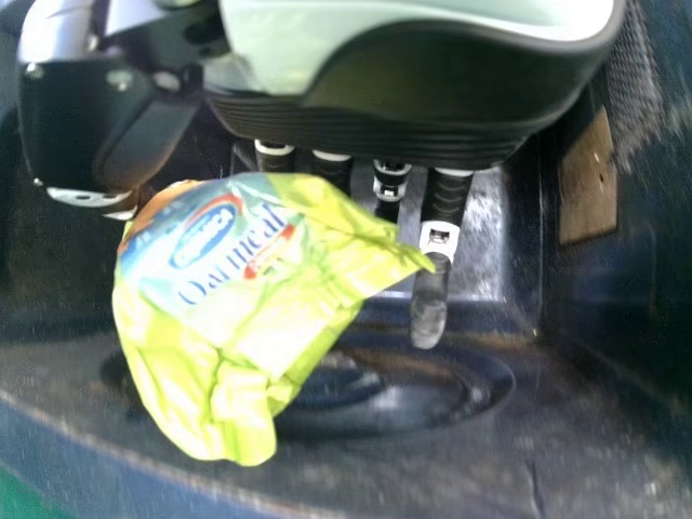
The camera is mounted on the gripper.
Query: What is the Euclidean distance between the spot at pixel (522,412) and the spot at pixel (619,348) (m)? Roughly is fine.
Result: roughly 0.05 metres
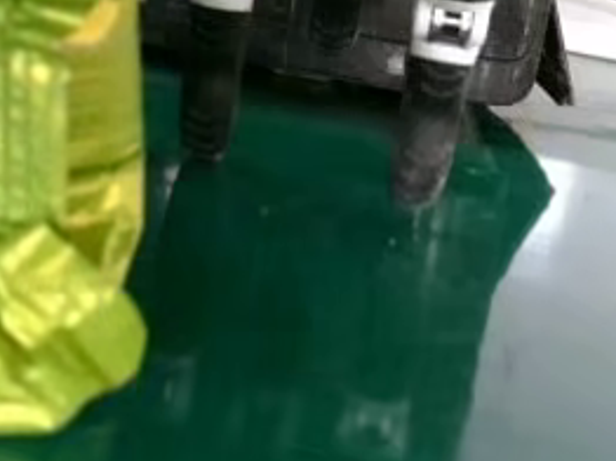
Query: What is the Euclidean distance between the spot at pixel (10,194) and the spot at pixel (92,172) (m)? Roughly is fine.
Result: roughly 0.01 metres
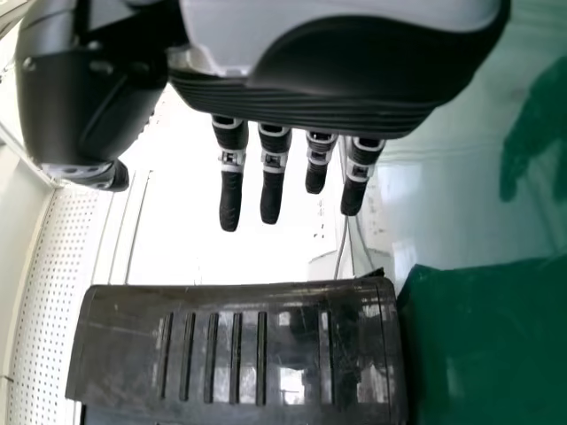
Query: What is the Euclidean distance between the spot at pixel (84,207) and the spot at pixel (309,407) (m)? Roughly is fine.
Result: roughly 1.18 metres
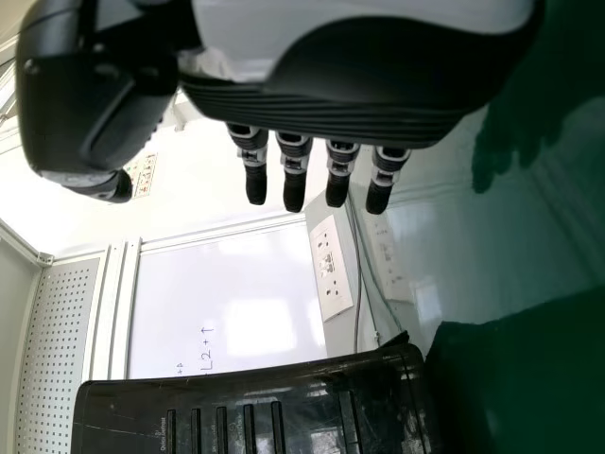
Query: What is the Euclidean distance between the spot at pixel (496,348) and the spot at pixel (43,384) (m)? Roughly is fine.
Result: roughly 1.20 metres
